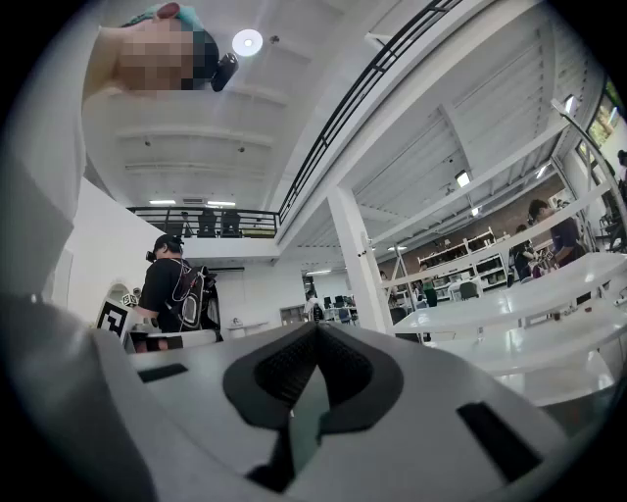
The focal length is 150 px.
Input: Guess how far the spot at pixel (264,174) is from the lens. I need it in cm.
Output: 546.1 cm
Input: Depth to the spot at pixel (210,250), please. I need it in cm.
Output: 298.8 cm
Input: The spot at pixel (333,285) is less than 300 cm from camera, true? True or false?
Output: false
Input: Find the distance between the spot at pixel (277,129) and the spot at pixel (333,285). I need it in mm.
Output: 6180 mm
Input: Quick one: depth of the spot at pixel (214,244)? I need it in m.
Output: 3.072 m
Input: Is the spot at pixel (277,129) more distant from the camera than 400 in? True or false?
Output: false
